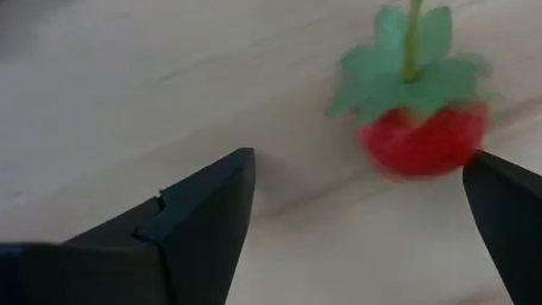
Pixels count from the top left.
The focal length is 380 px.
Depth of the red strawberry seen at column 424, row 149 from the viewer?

8.8 cm

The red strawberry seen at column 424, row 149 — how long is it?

2.9 cm

